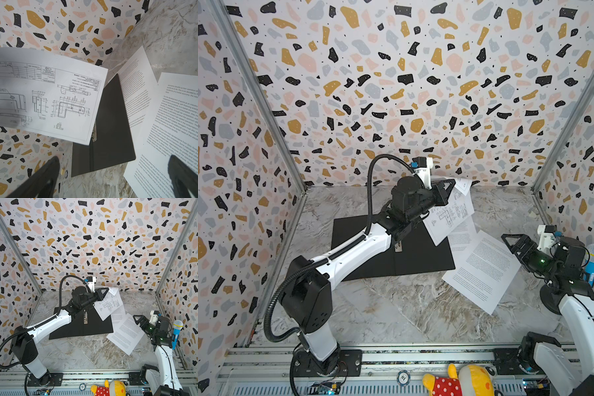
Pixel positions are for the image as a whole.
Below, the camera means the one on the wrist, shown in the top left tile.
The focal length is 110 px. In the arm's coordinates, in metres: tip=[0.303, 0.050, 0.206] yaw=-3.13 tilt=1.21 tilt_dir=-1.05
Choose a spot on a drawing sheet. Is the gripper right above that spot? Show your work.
Drawing sheet: at (35, 96)
Going straight down, the gripper lands at: (196, 160)
Gap right in the image ≈ -0.160 m
Gap up in the image ≈ 0.106 m
Image right, in the arm's axes = (cos(yaw), sin(yaw)) = (cos(-3.13), sin(-3.13)) = (-1.000, -0.012)
Image up, in the arm's axes = (-sin(yaw), cos(yaw)) = (0.012, -1.000)
Move = gap right × image right + gap up × image up = -0.160 × (-1.000, -0.012) + 0.106 × (0.012, -1.000) = (0.161, -0.104) m
Target = tip + move = (0.303, 0.050) + (0.161, -0.104) = (0.464, -0.054) m
Distance to move = √(0.161² + (-0.104)²) = 0.192 m
Lined up (within 0.02 m)? 0.192 ≥ 0.02, so no
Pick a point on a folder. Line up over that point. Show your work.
Folder: at (112, 120)
Going straight down, the gripper lands at: (196, 160)
Gap right in the image ≈ -0.239 m
Gap up in the image ≈ 0.128 m
Image right, in the arm's axes = (cos(yaw), sin(yaw)) = (cos(-3.13), sin(-3.13)) = (-1.000, -0.012)
Image up, in the arm's axes = (-sin(yaw), cos(yaw)) = (0.012, -1.000)
Move = gap right × image right + gap up × image up = -0.239 × (-1.000, -0.012) + 0.128 × (0.012, -1.000) = (0.241, -0.125) m
Target = tip + move = (0.303, 0.050) + (0.241, -0.125) = (0.544, -0.075) m
Distance to move = √(0.241² + (-0.125)²) = 0.271 m
Lined up before the move (within 0.02 m)? 0.271 ≥ 0.02, so no
